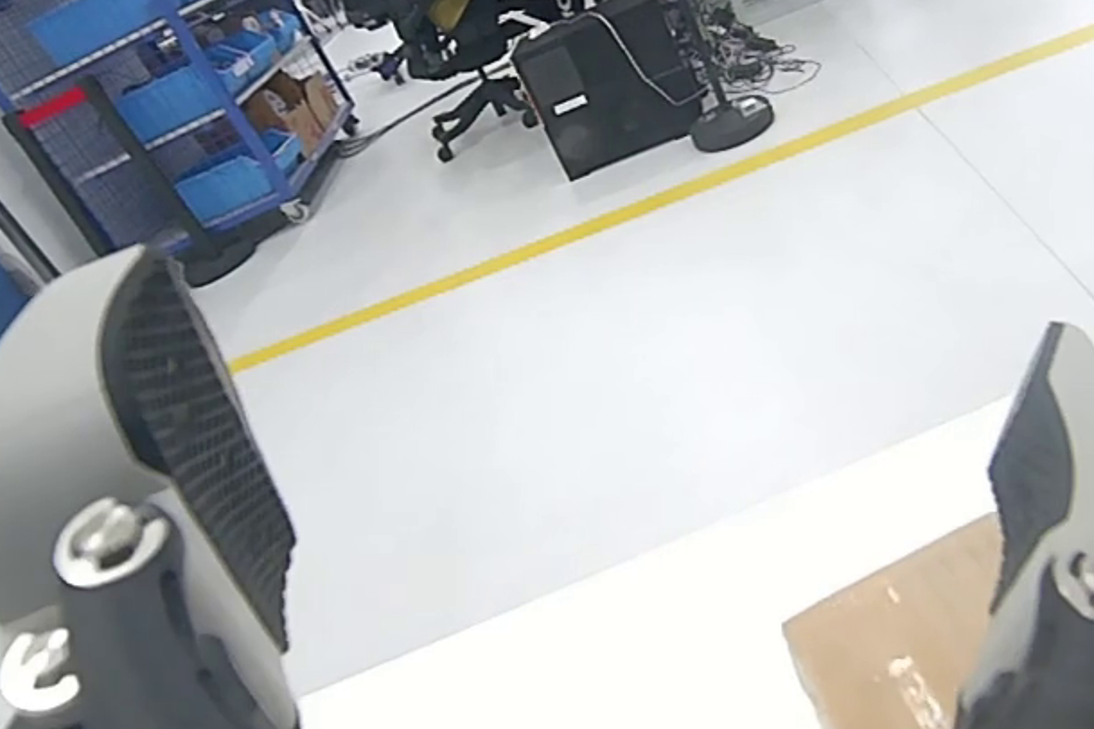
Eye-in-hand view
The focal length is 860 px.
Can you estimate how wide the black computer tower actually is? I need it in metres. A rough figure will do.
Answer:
0.5 m
